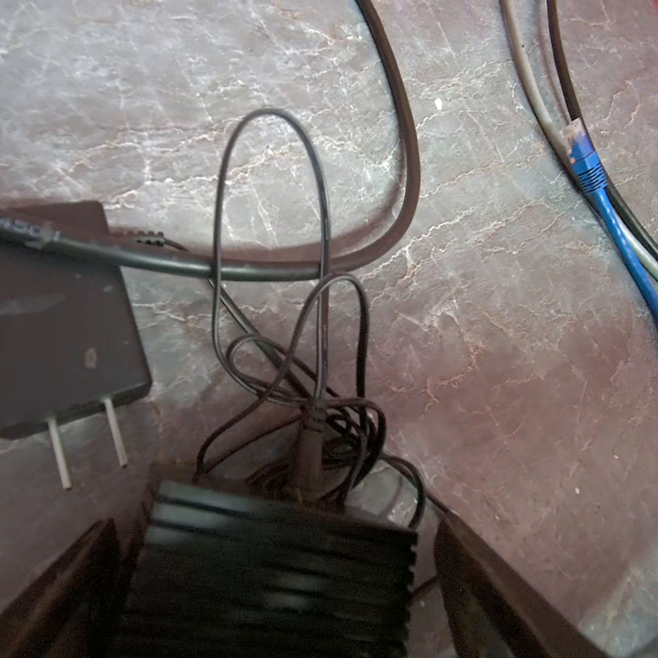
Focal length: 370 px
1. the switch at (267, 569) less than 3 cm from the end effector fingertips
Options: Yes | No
Yes
